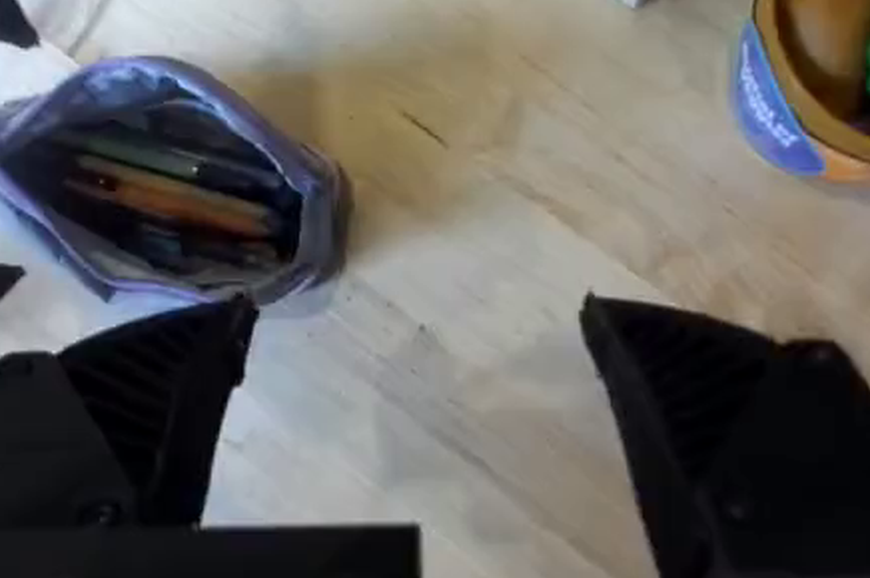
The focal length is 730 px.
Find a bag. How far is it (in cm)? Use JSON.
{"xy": [174, 200], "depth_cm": 39.3}
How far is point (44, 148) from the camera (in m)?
0.379
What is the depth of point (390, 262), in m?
0.414
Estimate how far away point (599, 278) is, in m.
0.397
